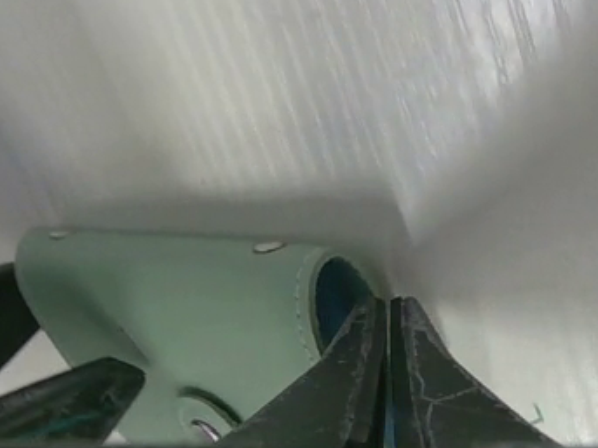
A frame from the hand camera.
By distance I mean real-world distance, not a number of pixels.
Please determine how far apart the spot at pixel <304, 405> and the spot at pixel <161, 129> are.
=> Estimated: 3.7 inches.
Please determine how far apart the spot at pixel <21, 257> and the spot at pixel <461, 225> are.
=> Estimated: 4.7 inches.
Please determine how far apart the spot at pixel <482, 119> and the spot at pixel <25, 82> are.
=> Estimated: 4.5 inches.
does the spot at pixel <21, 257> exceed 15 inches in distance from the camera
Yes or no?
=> no
